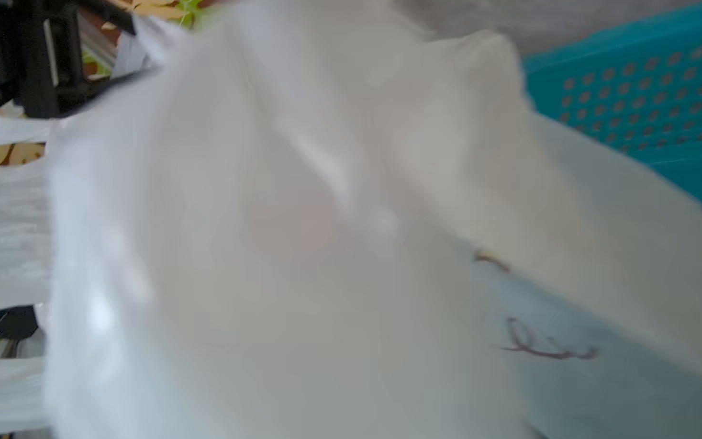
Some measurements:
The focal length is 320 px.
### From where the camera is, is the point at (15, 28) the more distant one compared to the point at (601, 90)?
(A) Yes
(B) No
B

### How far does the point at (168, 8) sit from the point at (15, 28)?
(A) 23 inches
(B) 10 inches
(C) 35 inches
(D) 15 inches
A

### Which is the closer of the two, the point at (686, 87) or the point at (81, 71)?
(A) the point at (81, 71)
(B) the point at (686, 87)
A

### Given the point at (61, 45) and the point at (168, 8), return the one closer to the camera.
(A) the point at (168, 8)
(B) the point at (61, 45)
B

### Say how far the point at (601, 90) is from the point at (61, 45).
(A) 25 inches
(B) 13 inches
B

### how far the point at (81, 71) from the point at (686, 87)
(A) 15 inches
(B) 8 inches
A

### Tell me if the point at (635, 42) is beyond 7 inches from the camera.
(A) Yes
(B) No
A

